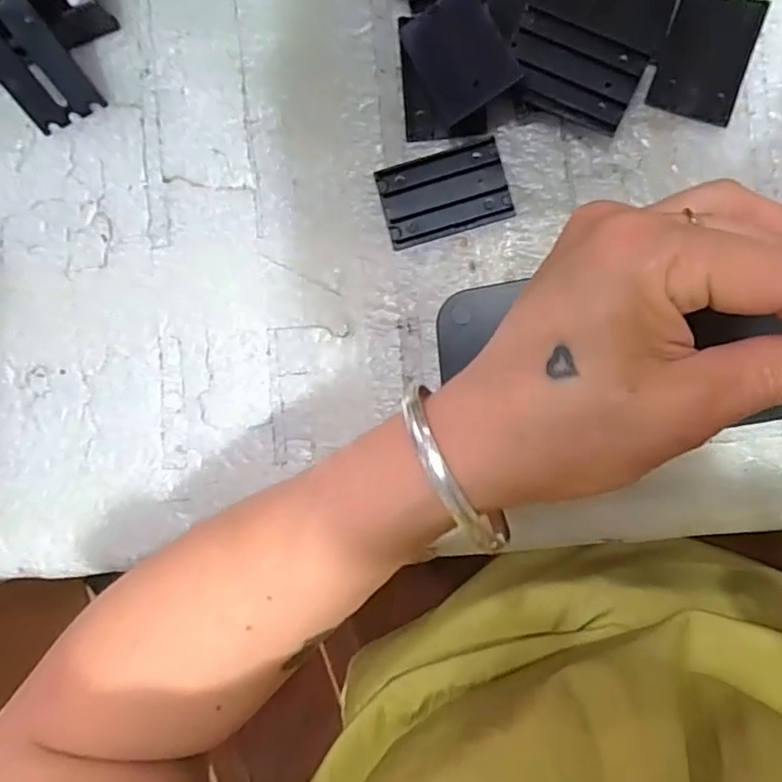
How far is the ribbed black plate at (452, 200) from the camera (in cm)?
25.8
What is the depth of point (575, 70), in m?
0.238
